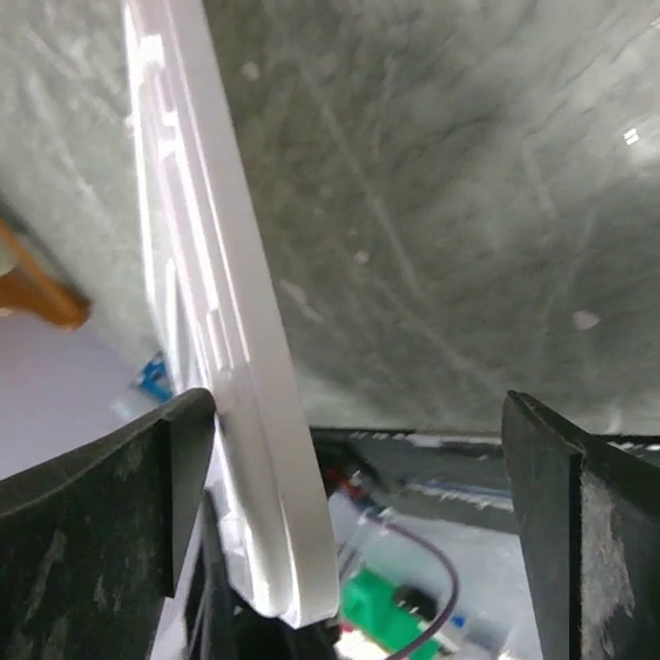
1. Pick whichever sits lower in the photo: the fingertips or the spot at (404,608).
the spot at (404,608)
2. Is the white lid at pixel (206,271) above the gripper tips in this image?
yes
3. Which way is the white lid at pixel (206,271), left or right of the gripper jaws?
left
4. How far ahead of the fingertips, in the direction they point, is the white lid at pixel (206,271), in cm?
1.7
